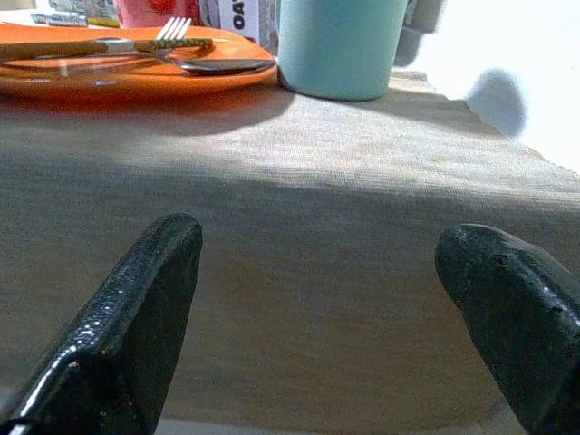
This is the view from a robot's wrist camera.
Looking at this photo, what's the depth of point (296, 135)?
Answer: 6.5 in
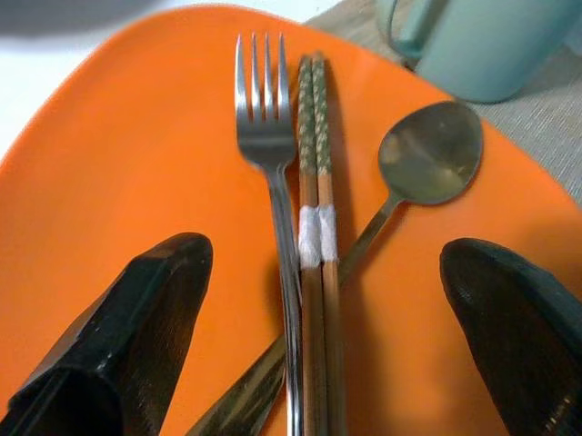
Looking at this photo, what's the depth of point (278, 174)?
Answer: 5.7 in
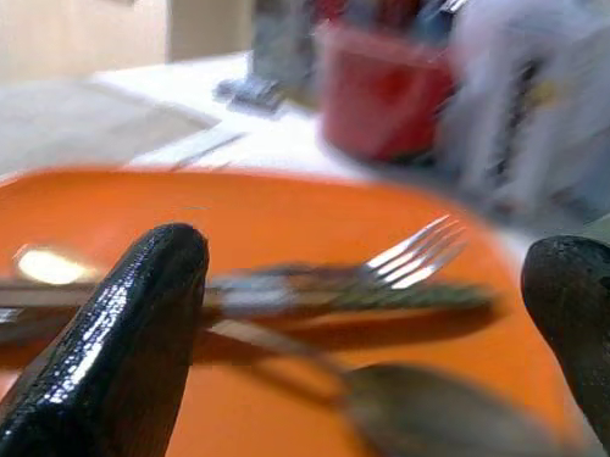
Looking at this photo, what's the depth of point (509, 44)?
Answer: 10.4 in
